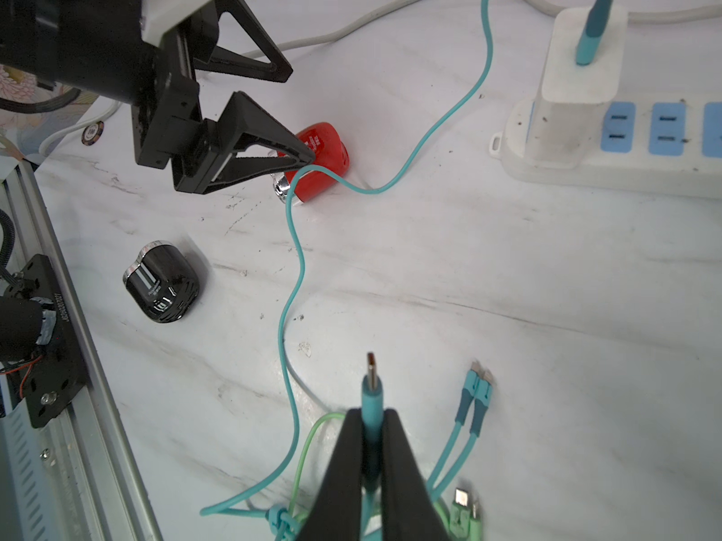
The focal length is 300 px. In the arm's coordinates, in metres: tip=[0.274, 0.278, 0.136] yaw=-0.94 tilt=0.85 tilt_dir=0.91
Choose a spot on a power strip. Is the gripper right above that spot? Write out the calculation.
Power strip: pixel (701, 145)
Going straight down, the gripper lands at: (427, 401)
Offset right in the image: about 0.166 m
Offset up in the image: about 0.130 m
Image right, in the arm's axes = (cos(yaw), sin(yaw)) = (cos(-0.94), sin(-0.94)) = (0.590, -0.808)
Image up, in the arm's axes = (-sin(yaw), cos(yaw)) = (0.808, 0.590)
Move = offset right * image right + offset up * image up = 0.166 * (0.590, -0.808) + 0.130 * (0.808, 0.590) = (0.203, -0.057) m
Target = tip + move = (0.274, 0.278) + (0.203, -0.057) = (0.477, 0.221) m
Length of the move = sqrt(0.203^2 + (-0.057)^2) = 0.211 m
Lined up (within 0.02 m)? 0.211 >= 0.02, so no
